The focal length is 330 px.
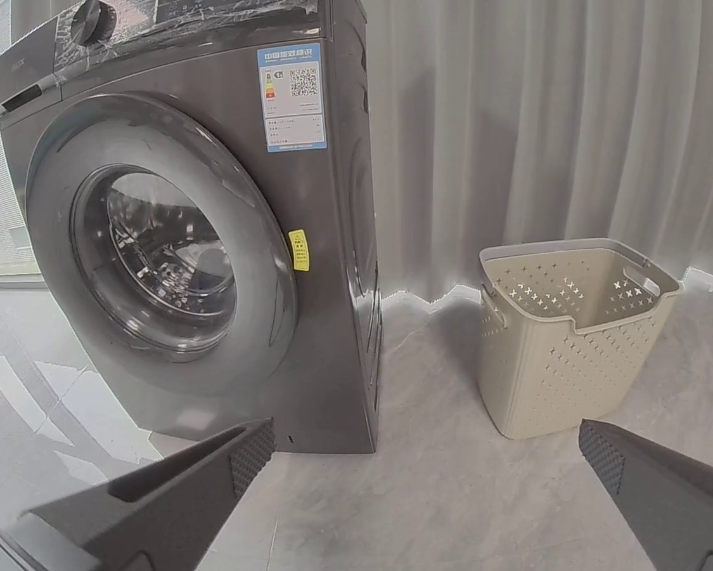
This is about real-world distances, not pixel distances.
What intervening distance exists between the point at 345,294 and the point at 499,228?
0.696m

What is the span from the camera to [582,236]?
2.902ft

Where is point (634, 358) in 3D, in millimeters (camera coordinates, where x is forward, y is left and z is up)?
(501, -537, -159)

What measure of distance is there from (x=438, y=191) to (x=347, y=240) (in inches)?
22.73

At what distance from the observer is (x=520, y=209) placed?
2.869 feet

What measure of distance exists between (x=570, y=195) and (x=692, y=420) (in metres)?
0.708

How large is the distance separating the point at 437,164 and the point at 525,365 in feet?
1.944

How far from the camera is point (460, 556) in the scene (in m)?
0.451

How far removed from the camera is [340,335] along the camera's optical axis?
470 millimetres

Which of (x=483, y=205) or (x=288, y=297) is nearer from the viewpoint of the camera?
(x=288, y=297)

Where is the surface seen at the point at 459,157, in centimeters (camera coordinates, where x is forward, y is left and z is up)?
(86.0, -28.5, 36.5)

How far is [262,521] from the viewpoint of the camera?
1.819ft

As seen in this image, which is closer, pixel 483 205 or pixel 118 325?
pixel 118 325

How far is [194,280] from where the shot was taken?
557 millimetres

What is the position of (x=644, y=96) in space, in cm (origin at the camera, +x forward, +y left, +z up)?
(62.5, -81.3, 54.6)

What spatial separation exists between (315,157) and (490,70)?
70.0 centimetres

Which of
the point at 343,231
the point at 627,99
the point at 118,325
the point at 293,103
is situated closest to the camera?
the point at 293,103

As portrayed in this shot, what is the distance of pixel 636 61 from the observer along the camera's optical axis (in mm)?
583

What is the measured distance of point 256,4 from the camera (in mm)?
253

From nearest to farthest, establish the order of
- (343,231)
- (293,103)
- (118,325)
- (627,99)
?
(293,103) < (343,231) < (118,325) < (627,99)

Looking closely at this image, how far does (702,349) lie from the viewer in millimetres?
662

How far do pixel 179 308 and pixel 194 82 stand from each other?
1.331 feet

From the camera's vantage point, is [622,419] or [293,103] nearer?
[293,103]
